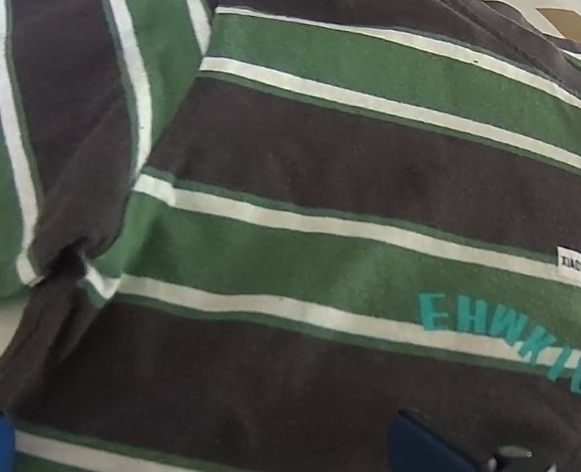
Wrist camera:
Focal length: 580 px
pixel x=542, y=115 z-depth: 220 mm
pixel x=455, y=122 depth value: 205 mm
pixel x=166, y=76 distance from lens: 183 mm
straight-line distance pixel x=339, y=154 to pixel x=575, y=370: 108 mm
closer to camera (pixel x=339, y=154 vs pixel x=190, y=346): pixel x=190, y=346
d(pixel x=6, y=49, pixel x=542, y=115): 213 mm
